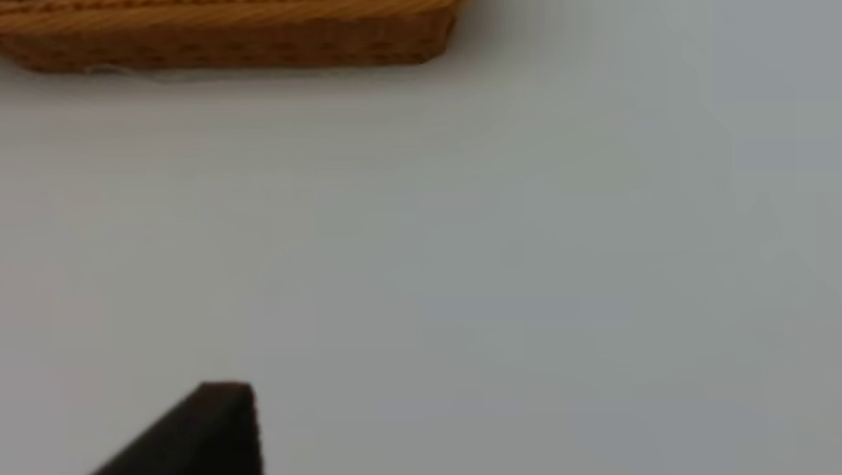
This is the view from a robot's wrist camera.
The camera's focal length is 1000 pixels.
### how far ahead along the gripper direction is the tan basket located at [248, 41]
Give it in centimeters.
41.1 cm

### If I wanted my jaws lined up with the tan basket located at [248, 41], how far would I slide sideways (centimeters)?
13.5 cm left

